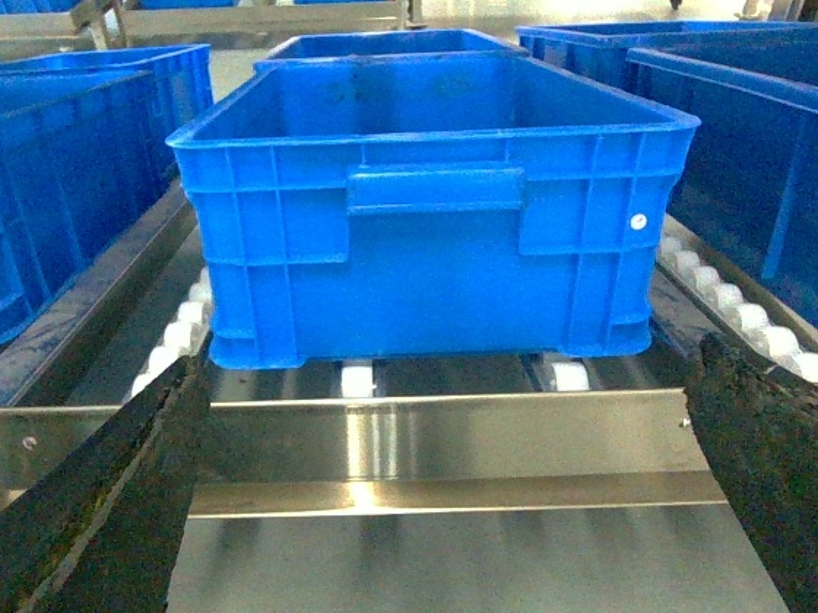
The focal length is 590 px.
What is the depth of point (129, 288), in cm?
53.9
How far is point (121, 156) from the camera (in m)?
0.687
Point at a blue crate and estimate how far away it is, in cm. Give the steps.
Location: (412, 205)
Edges: (199, 217), (666, 199)
Apparent size = √((666 - 199)² + (217 - 199)²) = 467 px
Physical size ≈ 29.3 cm
Distance = focal length × physical size / apparent size = 590 × 29.3 / 467 = 37.0 cm
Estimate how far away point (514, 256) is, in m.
0.379
